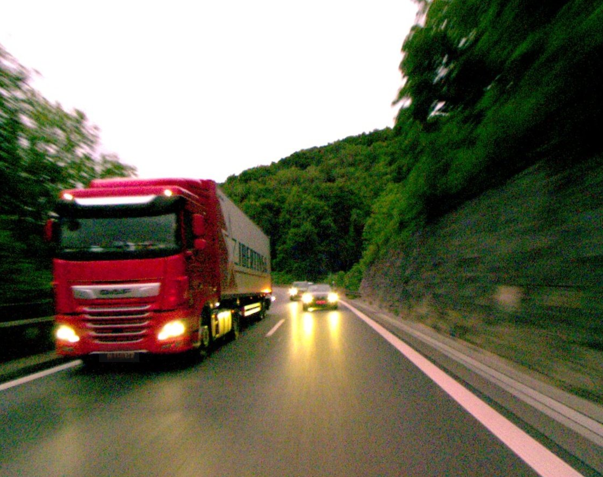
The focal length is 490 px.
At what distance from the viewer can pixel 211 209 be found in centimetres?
1185

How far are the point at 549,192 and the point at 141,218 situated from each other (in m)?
7.42

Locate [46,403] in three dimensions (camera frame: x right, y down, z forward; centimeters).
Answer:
(-378, 246, 731)

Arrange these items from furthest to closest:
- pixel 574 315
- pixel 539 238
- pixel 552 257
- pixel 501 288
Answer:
1. pixel 501 288
2. pixel 539 238
3. pixel 552 257
4. pixel 574 315

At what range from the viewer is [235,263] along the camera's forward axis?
553 inches

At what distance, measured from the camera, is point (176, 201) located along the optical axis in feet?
30.2

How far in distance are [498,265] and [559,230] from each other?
95.6 inches

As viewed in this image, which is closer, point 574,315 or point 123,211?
point 574,315

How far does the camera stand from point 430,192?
741 inches

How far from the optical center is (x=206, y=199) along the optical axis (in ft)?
36.8

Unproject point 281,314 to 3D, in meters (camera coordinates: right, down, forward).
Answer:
(-0.97, 3.88, 24.86)

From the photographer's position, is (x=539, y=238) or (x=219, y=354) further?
(x=219, y=354)

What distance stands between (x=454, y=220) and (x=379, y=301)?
11720 millimetres

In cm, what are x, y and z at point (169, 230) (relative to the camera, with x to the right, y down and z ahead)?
(-280, -13, 1075)

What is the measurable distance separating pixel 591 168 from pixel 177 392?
739 centimetres

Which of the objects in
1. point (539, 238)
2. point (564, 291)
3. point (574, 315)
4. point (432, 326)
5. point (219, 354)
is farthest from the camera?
point (432, 326)

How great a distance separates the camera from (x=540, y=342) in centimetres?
709

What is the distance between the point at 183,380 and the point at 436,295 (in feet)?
28.6

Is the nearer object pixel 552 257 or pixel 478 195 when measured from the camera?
pixel 552 257

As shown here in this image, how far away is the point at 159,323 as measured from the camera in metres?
8.78

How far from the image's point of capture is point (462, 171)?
16.1 m

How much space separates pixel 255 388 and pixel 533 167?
7.67 meters

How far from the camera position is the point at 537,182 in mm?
9840
